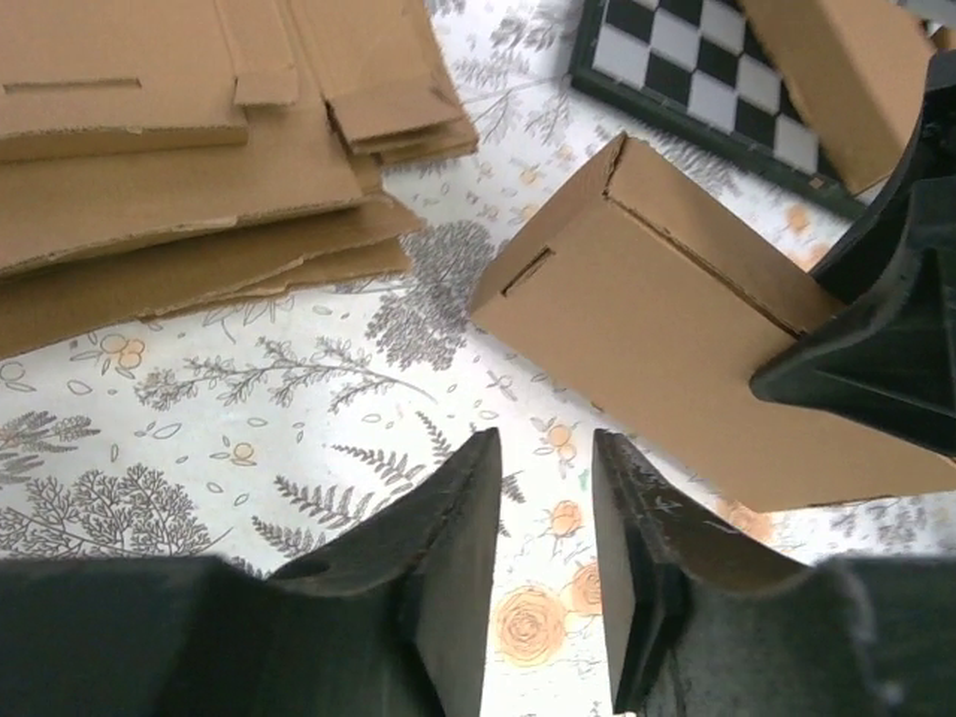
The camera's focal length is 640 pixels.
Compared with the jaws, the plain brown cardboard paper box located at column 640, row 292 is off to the right.
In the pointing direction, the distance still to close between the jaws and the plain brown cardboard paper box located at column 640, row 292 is 9.3 centimeters.
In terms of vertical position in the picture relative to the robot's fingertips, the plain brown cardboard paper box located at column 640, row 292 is further up.
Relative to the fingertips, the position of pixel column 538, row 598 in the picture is lower.
